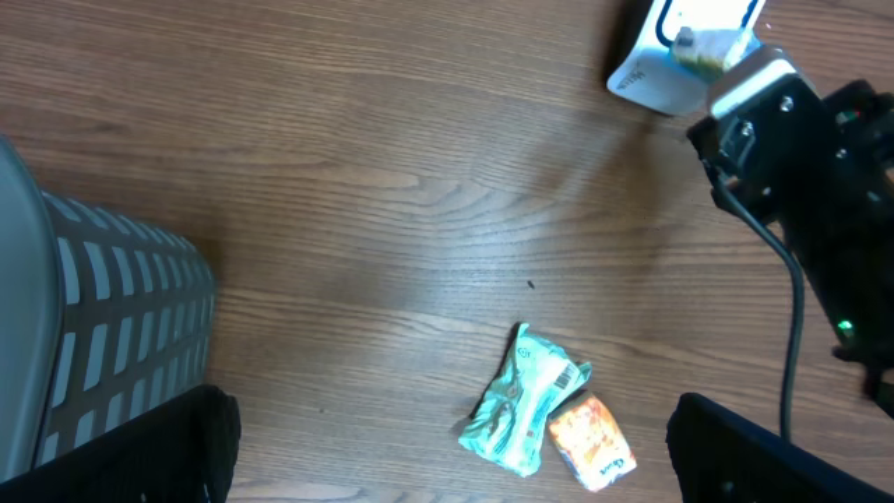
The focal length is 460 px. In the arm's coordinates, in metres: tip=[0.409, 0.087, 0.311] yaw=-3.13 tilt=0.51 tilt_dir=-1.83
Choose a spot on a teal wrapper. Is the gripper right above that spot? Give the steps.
Teal wrapper: pixel (538, 379)
Spot straight below the gripper: (396, 300)
Offset right in the picture ≈ 0.123 m
Offset up in the picture ≈ -0.066 m
Picture right, in the arm's axes = (cos(yaw), sin(yaw)) = (cos(-3.13), sin(-3.13)) = (-1.000, -0.012)
Picture up, in the arm's axes = (-sin(yaw), cos(yaw)) = (0.012, -1.000)
Move = offset right × picture right + offset up × picture up = 0.123 × (-1.000, -0.012) + (-0.066) × (0.012, -1.000) = (-0.124, 0.065) m
Goal = tip + move = (0.409, 0.087) + (-0.124, 0.065) = (0.285, 0.152) m
Length of the move = √((-0.124)² + 0.065²) = 0.140 m
Lined up (within 0.02 m)? 0.140 ≥ 0.02, so no
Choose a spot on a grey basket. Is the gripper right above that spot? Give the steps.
Grey basket: pixel (126, 344)
Spot straight below the gripper: (396, 300)
Offset right in the picture ≈ -0.132 m
Offset up in the picture ≈ -0.007 m
Picture right, in the arm's axes = (cos(yaw), sin(yaw)) = (cos(-3.13), sin(-3.13)) = (-1.000, -0.012)
Picture up, in the arm's axes = (-sin(yaw), cos(yaw)) = (0.012, -1.000)
Move = offset right × picture right + offset up × picture up = -0.132 × (-1.000, -0.012) + (-0.007) × (0.012, -1.000) = (0.132, 0.009) m
Goal = tip + move = (0.409, 0.087) + (0.132, 0.009) = (0.541, 0.096) m
Length of the move = √(0.132² + 0.009²) = 0.132 m
Lined up (within 0.02 m)? 0.132 ≥ 0.02, so no
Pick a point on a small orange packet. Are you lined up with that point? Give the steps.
Small orange packet: pixel (584, 432)
Spot straight below the gripper: (396, 300)
Offset right in the picture ≈ 0.167 m
Offset up in the picture ≈ -0.115 m
Picture right, in the arm's axes = (cos(yaw), sin(yaw)) = (cos(-3.13), sin(-3.13)) = (-1.000, -0.012)
Picture up, in the arm's axes = (-sin(yaw), cos(yaw)) = (0.012, -1.000)
Move = offset right × picture right + offset up × picture up = 0.167 × (-1.000, -0.012) + (-0.115) × (0.012, -1.000) = (-0.168, 0.113) m
Goal = tip + move = (0.409, 0.087) + (-0.168, 0.113) = (0.241, 0.200) m
Length of the move = √((-0.168)² + 0.113²) = 0.202 m
Lined up (within 0.02 m)? 0.202 ≥ 0.02, so no
